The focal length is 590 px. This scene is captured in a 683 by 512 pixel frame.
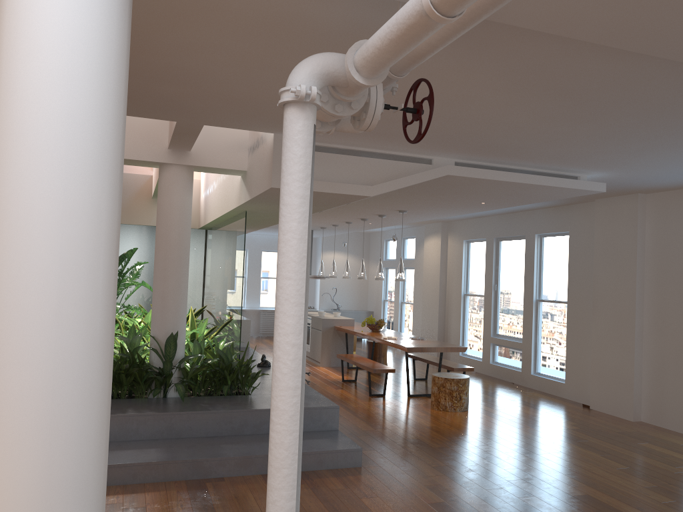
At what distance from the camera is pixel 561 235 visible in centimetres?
861

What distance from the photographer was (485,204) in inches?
285

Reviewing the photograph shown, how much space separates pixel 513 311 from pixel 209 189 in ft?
16.9

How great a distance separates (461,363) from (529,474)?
5.97m

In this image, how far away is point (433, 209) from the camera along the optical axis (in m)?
8.01

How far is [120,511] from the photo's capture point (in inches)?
150

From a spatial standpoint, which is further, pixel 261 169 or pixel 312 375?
pixel 312 375

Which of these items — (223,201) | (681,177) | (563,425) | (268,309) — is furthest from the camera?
(268,309)

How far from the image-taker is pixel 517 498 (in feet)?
14.2

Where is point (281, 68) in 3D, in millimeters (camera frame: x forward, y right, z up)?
(3268, -334, 1037)

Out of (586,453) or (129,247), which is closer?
(586,453)

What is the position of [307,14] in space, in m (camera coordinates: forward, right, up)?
(2.58, -0.15, 1.05)

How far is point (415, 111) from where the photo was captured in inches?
94.5

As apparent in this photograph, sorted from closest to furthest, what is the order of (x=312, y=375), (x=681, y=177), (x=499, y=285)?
1. (x=681, y=177)
2. (x=312, y=375)
3. (x=499, y=285)

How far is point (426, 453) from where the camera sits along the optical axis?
5352mm

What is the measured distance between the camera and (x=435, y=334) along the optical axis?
11497mm

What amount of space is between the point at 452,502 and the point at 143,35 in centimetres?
358

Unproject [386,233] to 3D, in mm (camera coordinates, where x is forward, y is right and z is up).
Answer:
(14269, 1086, 539)

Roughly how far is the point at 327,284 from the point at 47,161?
13.4 meters

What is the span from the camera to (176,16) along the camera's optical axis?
2.65 meters

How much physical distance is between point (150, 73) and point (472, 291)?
832 cm

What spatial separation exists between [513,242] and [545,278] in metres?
0.94

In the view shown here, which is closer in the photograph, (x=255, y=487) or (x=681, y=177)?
(x=255, y=487)
